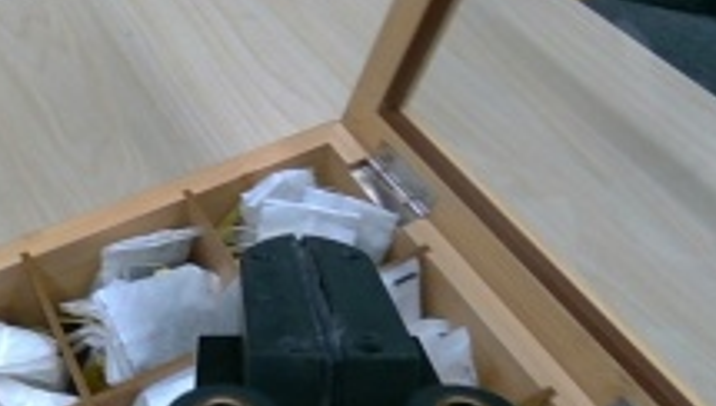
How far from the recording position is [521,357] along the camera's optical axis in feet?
0.860

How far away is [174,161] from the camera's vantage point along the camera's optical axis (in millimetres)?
407

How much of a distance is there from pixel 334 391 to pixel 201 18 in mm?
454

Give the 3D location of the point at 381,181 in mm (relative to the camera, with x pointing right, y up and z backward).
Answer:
(9, 9, -314)

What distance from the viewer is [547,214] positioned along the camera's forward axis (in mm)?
274

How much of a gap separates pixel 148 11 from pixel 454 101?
0.286 metres

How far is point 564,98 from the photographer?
0.274 meters

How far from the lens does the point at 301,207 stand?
0.294 metres

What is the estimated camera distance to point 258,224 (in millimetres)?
292

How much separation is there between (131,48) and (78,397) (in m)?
0.293

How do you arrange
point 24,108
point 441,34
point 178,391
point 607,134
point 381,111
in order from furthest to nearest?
1. point 24,108
2. point 381,111
3. point 441,34
4. point 607,134
5. point 178,391

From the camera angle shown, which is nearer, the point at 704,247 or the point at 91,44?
the point at 704,247

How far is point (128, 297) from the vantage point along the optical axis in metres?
0.249

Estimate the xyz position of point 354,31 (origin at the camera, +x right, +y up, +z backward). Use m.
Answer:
(-0.004, 0.116, -0.505)

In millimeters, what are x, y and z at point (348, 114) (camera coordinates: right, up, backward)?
(-6, 39, -331)

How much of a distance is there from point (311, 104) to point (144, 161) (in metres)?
0.109

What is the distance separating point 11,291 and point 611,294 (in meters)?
0.219

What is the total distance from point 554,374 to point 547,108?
0.095 m

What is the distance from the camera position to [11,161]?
1.289 ft

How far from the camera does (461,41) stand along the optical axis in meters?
0.294

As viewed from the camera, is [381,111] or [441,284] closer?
[441,284]

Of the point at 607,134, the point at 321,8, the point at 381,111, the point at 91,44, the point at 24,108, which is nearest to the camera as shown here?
the point at 607,134

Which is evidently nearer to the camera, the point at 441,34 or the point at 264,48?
the point at 441,34
